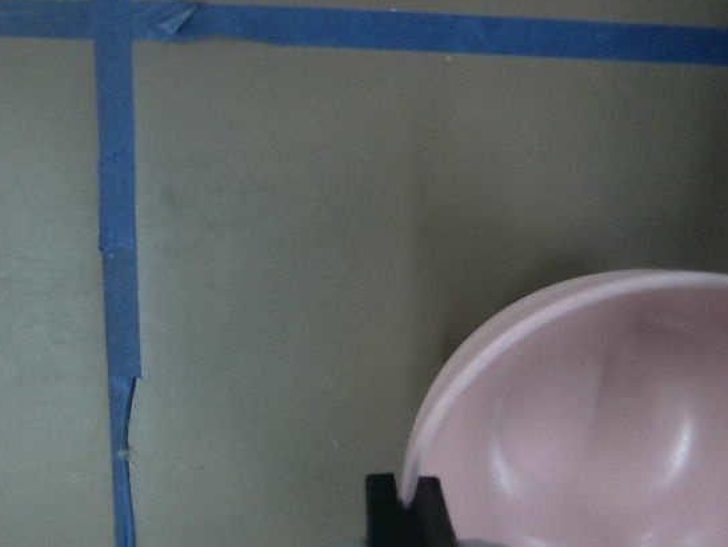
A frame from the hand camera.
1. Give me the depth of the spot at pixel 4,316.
179 mm
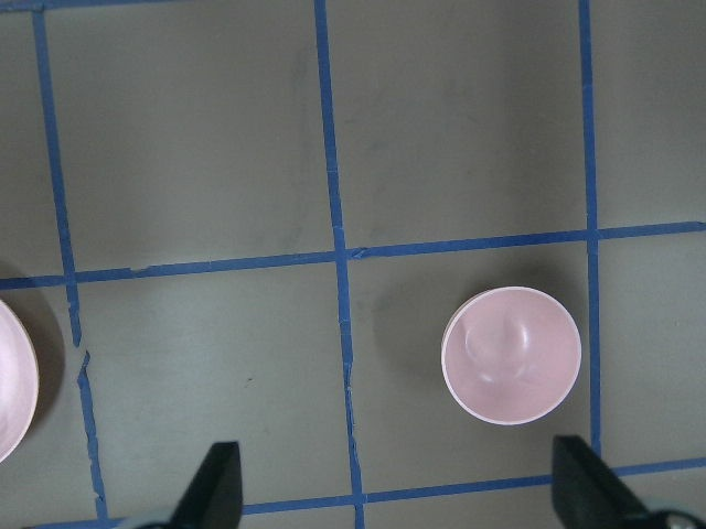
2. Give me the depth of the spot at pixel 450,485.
498 mm
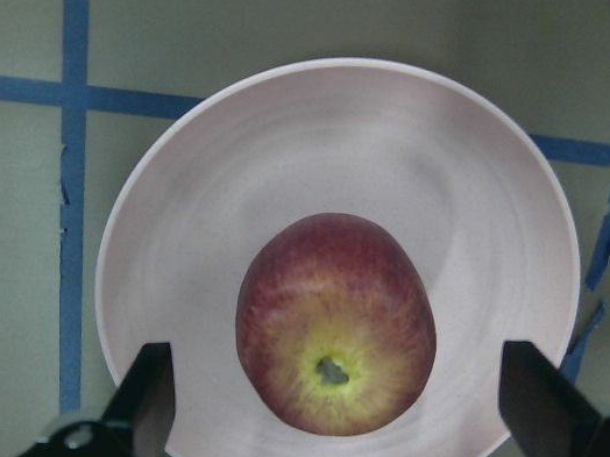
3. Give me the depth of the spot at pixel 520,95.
228 mm
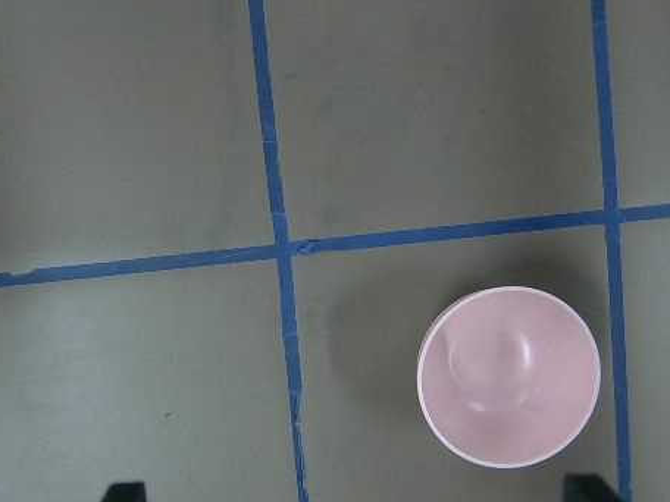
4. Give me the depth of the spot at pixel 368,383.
493 mm
